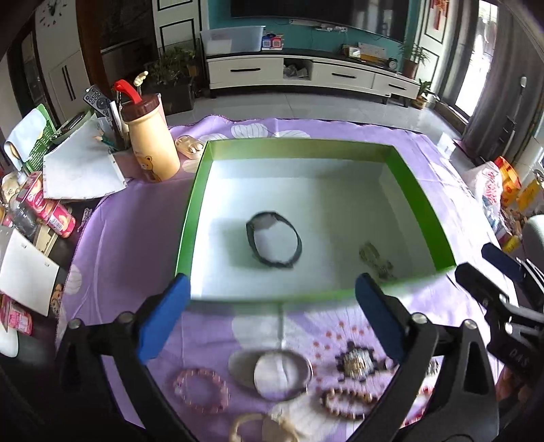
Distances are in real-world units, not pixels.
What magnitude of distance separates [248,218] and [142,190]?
19.8cm

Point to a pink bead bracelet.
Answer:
(201, 391)

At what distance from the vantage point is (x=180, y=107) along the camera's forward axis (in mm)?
1388

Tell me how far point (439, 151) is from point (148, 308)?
661 mm

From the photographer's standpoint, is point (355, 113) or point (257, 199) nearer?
point (257, 199)

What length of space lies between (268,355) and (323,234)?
16.0cm

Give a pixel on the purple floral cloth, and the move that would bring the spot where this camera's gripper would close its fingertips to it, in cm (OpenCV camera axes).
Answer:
(129, 238), offset (-20.4, -0.2, 11.8)

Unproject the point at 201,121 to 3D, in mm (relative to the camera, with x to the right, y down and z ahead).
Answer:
(-157, -208, 412)

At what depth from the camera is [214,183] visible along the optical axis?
0.986 ft

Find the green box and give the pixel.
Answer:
[238,297]

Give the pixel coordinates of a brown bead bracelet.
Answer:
(347, 401)

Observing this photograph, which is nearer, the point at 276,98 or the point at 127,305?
the point at 127,305

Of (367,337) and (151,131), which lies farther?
(151,131)

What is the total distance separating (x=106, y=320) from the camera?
17.6cm

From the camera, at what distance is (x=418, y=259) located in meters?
0.22

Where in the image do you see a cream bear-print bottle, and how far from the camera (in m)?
[151,143], 0.265 m

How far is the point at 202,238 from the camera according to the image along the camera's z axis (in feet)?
0.78

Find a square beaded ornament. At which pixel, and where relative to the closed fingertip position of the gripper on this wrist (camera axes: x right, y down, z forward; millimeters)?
[355,363], offset (87, 119, 34)

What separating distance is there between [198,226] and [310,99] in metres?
1.70

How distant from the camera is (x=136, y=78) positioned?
22.8 centimetres

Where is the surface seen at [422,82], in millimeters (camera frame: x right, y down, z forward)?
(1748, -1546, 1573)

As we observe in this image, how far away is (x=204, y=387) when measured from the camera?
0.490ft

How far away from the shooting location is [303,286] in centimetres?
22.1
